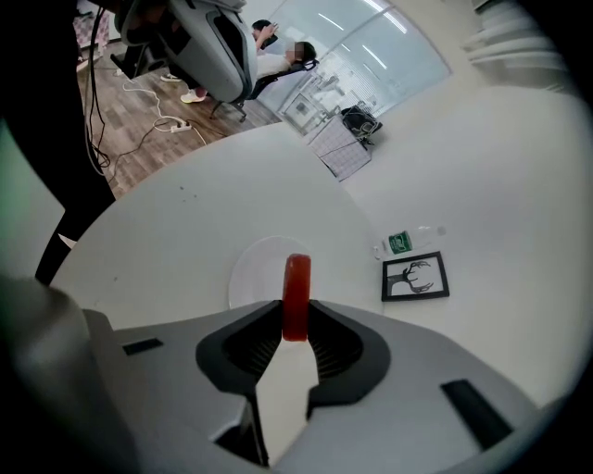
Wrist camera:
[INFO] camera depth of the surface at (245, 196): 20.0 centimetres
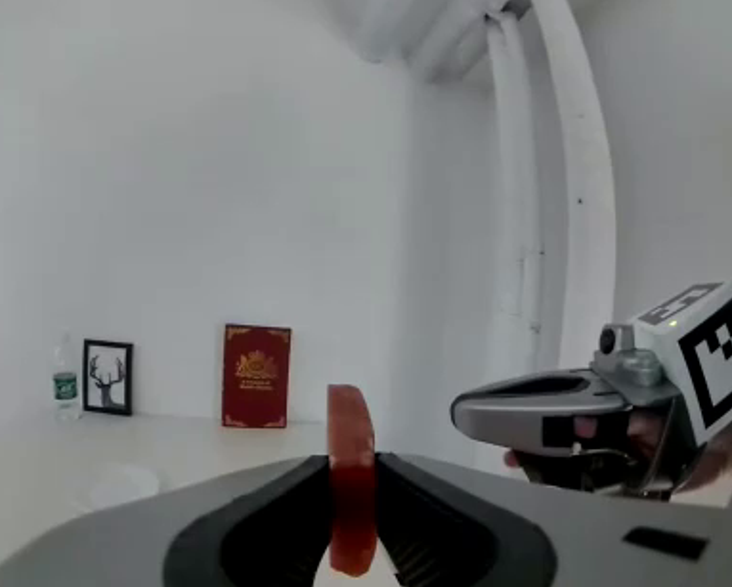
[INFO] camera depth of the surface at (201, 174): 70.5 centimetres
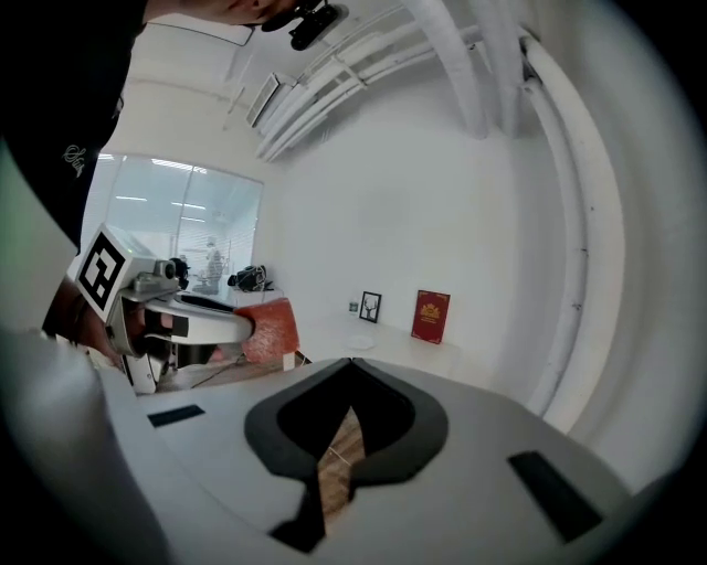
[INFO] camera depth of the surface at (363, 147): 129.4 centimetres
